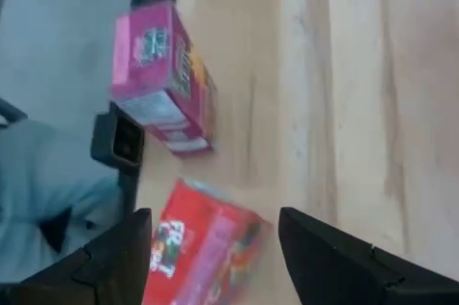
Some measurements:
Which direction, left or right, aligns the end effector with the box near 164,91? Confirmed: left.
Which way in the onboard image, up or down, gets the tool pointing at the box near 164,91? Shift up, then it points at the box near 164,91.
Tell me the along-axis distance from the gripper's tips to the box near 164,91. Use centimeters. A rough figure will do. 10 centimeters in the pointing direction.
